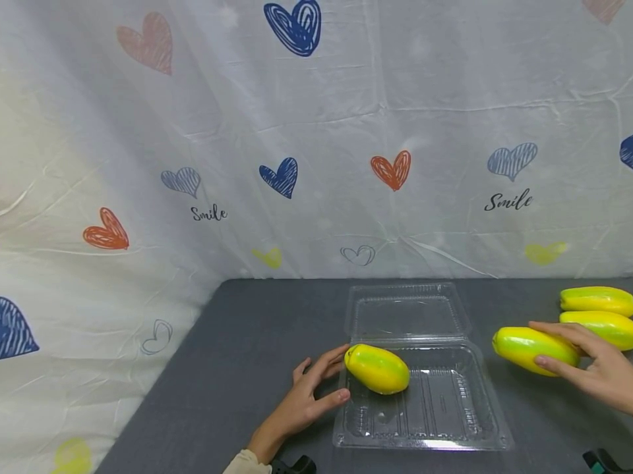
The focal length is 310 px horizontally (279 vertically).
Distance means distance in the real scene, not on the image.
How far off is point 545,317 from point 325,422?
464mm

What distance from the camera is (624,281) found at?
61.2cm

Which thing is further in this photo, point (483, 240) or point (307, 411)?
point (483, 240)

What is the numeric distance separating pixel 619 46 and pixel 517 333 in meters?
0.454

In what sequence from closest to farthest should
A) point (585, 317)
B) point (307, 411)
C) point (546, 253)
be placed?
point (307, 411) < point (585, 317) < point (546, 253)

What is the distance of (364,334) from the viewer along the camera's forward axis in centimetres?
59.6

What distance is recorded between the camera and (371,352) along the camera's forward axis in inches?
18.96

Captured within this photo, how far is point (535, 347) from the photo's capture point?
40.7cm

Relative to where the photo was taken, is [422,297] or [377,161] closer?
[377,161]

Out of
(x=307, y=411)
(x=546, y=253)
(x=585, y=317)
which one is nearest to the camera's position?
(x=307, y=411)

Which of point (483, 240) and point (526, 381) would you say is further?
point (483, 240)

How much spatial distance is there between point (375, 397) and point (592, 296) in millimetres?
439

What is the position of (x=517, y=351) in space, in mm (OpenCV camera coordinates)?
(289, 182, 420)

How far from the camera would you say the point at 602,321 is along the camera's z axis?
1.555 ft

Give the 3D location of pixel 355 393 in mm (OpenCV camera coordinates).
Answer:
(65, 288, 514)

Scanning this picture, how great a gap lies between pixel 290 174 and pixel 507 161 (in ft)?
1.233

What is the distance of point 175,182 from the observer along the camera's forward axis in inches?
25.12

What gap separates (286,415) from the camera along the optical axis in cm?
45.4

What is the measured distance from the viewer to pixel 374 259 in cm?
71.2

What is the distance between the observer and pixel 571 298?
1.752 feet

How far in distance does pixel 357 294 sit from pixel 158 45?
0.593 meters

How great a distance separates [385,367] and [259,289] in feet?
1.381

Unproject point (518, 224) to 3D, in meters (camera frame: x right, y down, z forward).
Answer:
(0.388, -0.027, 0.564)
